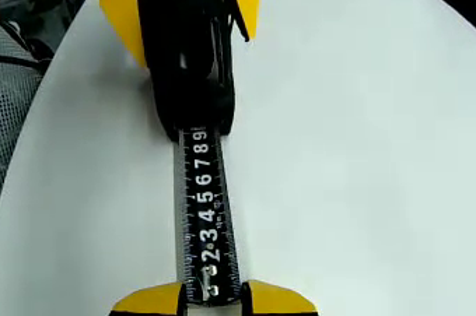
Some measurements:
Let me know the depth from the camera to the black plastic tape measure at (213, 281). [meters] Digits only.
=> 0.115
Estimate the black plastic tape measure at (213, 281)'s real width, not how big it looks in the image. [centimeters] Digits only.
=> 2.3
